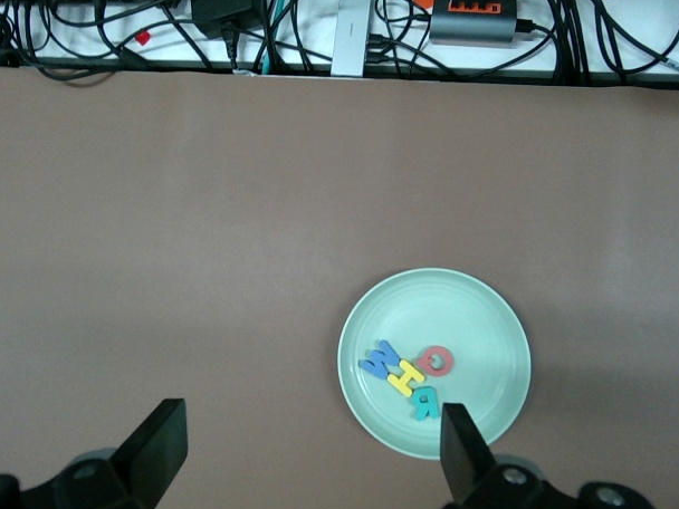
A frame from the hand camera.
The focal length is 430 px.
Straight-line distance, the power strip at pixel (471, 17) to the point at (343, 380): 42.6 centimeters.
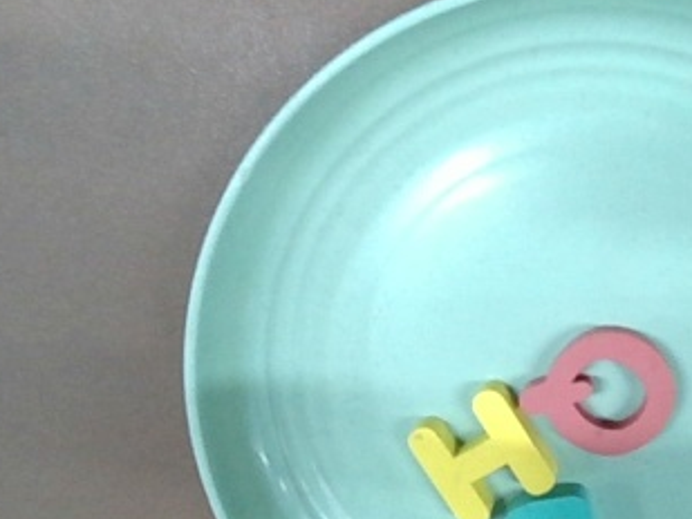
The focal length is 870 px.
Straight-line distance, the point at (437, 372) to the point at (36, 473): 13.1 centimeters.
